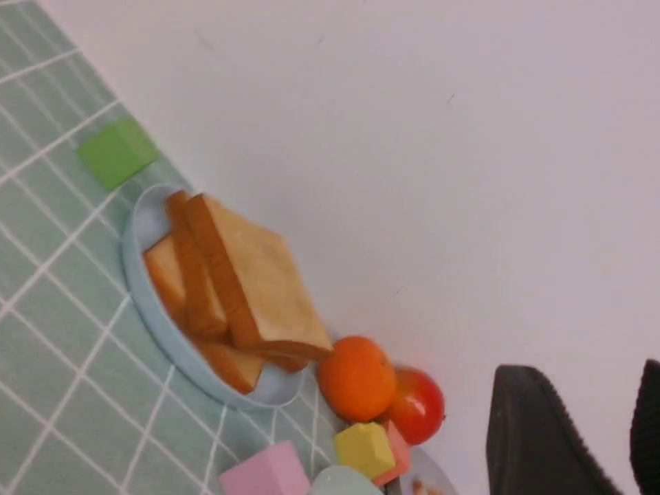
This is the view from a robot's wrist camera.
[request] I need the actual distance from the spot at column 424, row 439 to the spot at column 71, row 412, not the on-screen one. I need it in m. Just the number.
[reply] 0.378
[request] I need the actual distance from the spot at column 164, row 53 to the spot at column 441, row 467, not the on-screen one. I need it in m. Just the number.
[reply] 0.525
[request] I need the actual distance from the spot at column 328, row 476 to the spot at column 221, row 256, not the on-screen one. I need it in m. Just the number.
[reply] 0.202
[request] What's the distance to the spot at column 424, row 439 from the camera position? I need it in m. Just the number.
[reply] 0.605
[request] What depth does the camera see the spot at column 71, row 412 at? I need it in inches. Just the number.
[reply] 12.6
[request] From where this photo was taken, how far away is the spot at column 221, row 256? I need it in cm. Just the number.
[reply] 43.0
